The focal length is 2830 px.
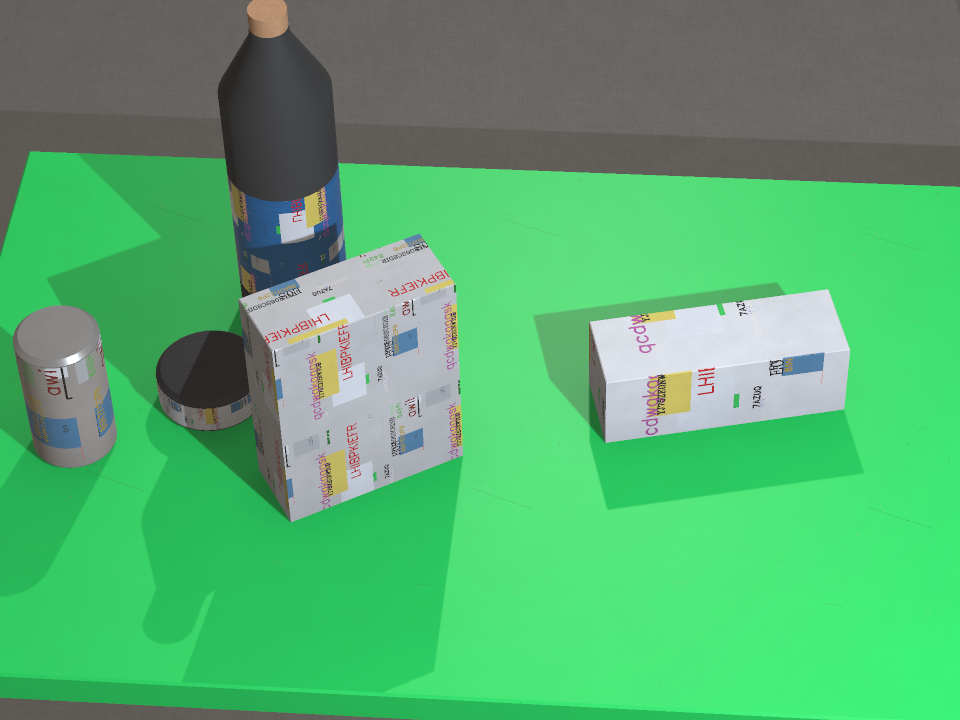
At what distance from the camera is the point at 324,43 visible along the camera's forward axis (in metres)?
3.526

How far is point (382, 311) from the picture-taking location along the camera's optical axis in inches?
81.25

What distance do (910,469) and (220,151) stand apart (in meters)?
1.398

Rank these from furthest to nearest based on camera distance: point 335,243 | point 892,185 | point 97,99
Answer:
point 97,99 > point 892,185 > point 335,243

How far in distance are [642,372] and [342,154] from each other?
1.263 metres

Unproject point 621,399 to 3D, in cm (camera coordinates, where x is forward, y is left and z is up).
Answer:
(219.0, -10.9, -3.1)

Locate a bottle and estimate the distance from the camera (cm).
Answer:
(280, 154), 216.2 cm

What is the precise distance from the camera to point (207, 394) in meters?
2.222

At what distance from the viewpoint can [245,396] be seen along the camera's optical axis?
2.227m

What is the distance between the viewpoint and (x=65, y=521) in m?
2.181

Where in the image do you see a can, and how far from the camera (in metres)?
[205, 381], 2.232 metres

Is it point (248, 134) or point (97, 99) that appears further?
point (97, 99)

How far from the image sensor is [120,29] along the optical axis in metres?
3.554

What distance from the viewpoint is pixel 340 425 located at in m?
2.126

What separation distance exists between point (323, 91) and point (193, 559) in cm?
37.0

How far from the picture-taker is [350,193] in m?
2.430

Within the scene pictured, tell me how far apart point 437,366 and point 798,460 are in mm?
299

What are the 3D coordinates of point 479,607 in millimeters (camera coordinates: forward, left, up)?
(2113, 0, -185)

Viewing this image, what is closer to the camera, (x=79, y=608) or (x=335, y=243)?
(x=79, y=608)
